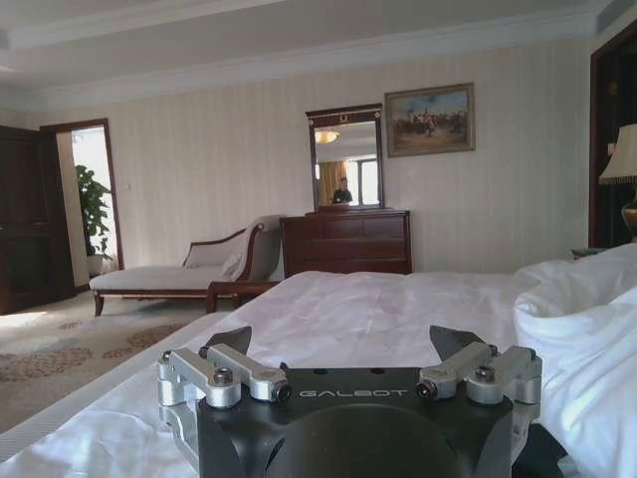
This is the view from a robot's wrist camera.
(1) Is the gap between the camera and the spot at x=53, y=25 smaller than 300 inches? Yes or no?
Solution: Yes.
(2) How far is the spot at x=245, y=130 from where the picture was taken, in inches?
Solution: 159.3 inches.
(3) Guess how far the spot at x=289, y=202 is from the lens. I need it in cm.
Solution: Depth: 402.6 centimetres.
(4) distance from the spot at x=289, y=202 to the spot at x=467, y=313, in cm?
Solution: My estimate is 300.9 centimetres.
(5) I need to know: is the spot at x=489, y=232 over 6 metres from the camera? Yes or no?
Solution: No.
